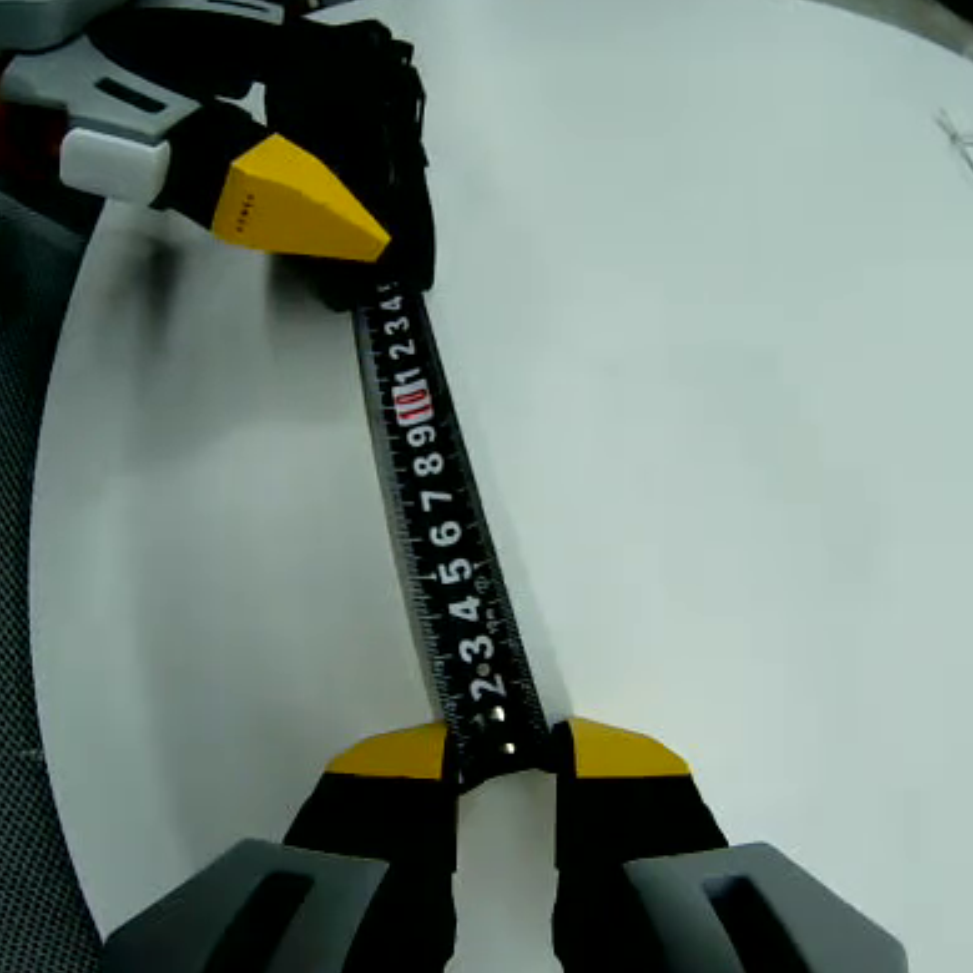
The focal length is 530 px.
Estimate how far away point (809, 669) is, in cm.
12.6
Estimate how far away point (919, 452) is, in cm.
15.0
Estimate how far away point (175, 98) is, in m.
0.114
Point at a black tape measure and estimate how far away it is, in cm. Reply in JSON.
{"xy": [457, 597], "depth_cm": 11.8}
